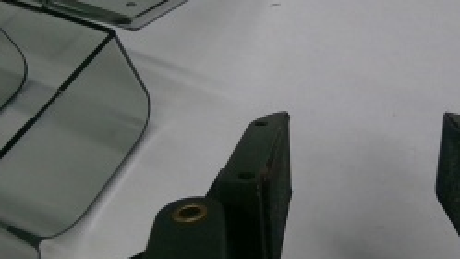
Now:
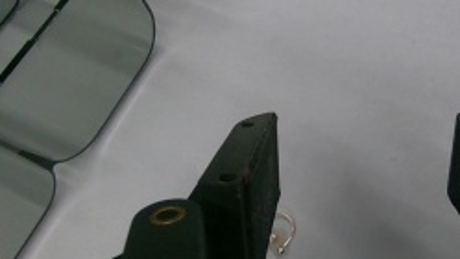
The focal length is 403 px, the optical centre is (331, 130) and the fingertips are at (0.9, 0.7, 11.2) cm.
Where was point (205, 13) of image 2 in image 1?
[198, 93]
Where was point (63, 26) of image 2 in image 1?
[63, 107]
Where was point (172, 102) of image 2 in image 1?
[163, 177]
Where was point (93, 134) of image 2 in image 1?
[82, 210]
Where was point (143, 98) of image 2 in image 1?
[134, 174]
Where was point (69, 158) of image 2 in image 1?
[57, 234]
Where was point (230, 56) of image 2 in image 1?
[220, 132]
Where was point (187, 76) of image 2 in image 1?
[179, 151]
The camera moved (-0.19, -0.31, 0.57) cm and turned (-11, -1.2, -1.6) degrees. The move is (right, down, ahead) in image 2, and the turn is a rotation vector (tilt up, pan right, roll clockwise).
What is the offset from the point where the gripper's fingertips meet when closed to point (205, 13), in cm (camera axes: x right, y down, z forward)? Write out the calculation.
In image 1: (198, 93)
Lens distortion: small
Without the rotation = (198, 93) rotated by (11, 1.2, 1.6) degrees = (205, 9)
Disparity in y = 9 − 13 = -4 px, too small to triangulate
Depth ≈ 15.6 cm
Right of the camera = (x − centre x) × depth ÷ focal length = (205 − 331) × 15.6 ÷ 403 = -4.9 cm
Down from the camera = (y − centre y) × depth ÷ focal length = (13 − 130) × 15.6 ÷ 403 = -4.5 cm
From the fingertips = (right, down, depth) − fingertips = (-4.9, -4.5, 15.6) − (0.9, 0.7, 11.2) = (-5.8, -5.2, 4.4) cm
Would closing now pinch that exact spot? no
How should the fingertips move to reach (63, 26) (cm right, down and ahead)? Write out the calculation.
In image 1: (63, 107)
Lens distortion: small
Without the rotation = (63, 107) rotated by (11, 1.2, 1.6) degrees = (69, 21)
Disparity in x = 69 − 63 = 6 px, too small to triangulate
Depth ≈ 12.0 cm
Right of the camera = (x − centre x) × depth ÷ focal length = (63 − 331) × 12.0 ÷ 403 = -8.0 cm
Down from the camera = (y − centre y) × depth ÷ focal length = (26 − 130) × 12.0 ÷ 403 = -3.1 cm
From the fingertips = (right, down, depth) − fingertips = (-8.0, -3.1, 12.0) − (0.9, 0.7, 11.2) = (-8.9, -3.8, 0.8) cm
Would closing now pinch that exact spot? no
